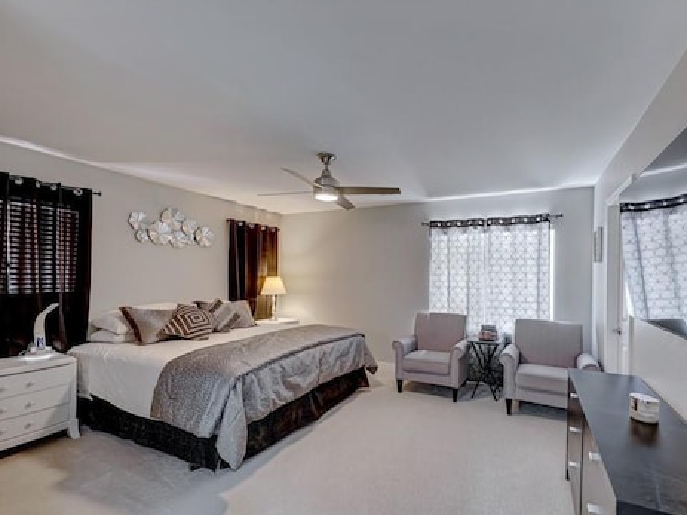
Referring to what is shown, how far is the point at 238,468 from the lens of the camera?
2.49 meters

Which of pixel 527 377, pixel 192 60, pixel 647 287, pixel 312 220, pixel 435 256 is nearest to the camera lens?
pixel 647 287

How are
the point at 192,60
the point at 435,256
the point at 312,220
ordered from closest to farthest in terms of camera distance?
the point at 192,60 < the point at 435,256 < the point at 312,220

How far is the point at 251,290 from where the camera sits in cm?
542

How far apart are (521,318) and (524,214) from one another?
50.3 inches

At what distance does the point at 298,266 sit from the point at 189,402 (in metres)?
3.49

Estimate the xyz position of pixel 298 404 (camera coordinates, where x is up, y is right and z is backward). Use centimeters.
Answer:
(-132, -37, -317)

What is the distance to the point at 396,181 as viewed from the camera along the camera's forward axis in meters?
3.90

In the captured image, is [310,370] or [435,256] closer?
[310,370]

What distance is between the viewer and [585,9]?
4.35 feet

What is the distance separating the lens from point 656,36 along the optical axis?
1426mm

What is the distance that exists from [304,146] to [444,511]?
2720 mm

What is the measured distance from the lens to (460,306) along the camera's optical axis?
4.47m

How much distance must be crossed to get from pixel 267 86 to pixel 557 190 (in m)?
3.46

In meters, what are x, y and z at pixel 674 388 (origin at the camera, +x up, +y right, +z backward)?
(-0.60, 1.51, -1.40)

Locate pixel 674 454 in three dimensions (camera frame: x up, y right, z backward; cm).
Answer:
(-67, 113, -104)

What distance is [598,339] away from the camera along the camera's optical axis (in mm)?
3182

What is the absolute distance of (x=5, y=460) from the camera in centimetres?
278

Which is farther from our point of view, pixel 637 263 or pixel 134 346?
pixel 134 346

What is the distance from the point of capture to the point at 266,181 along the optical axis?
13.5ft

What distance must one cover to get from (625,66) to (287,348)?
9.76 ft

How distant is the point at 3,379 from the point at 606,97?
4358 millimetres
